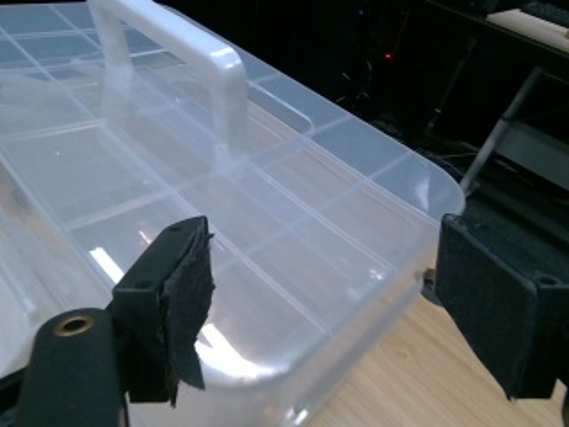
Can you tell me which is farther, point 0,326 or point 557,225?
point 557,225

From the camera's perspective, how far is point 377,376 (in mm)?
310

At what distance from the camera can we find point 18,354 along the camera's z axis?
0.21 m

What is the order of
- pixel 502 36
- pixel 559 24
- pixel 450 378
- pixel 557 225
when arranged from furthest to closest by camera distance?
pixel 557 225 > pixel 559 24 > pixel 502 36 > pixel 450 378

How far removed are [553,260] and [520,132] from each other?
1.700ft

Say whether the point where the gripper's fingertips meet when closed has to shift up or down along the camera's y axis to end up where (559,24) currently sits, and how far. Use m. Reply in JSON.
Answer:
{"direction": "up", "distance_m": 0.560}

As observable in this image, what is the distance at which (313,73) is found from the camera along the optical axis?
1.81 metres

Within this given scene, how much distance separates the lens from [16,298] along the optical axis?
203 millimetres

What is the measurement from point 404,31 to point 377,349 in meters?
1.86

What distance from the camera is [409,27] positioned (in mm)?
1811

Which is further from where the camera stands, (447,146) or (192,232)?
(447,146)

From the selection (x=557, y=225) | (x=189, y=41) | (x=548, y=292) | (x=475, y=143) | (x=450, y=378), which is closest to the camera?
(x=548, y=292)

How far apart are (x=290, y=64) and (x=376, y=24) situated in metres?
0.43

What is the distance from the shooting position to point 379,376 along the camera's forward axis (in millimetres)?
310

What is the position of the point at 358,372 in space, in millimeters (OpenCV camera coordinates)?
(59, 128, 308)

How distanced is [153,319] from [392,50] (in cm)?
209.6

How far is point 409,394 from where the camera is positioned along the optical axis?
0.30m

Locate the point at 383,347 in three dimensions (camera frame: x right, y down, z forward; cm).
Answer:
(8.5, 11.5, 33.0)

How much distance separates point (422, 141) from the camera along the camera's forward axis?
6.266 ft

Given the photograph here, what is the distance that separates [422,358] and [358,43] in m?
1.63

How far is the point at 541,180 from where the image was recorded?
1795 mm

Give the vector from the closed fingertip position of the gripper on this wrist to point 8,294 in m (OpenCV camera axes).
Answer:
(-0.167, 0.039, 0.108)

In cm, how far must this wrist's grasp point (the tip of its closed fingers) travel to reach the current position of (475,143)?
207.6

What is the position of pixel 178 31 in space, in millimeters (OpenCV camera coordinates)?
(-47, -81, 171)

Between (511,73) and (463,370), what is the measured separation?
1.73 m

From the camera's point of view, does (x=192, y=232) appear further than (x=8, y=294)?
No

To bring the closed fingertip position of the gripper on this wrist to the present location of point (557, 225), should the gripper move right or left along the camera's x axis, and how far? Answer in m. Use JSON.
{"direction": "right", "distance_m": 1.192}
